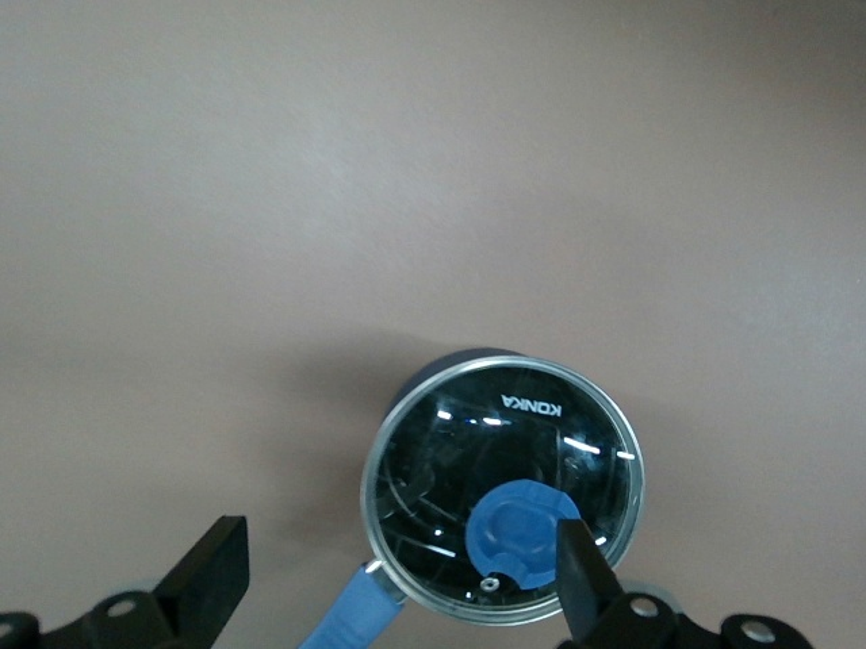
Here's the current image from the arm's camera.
how far from the lid at pixel (501, 445) are the gripper tips right now
No need to be exact.
approx. 16 centimeters
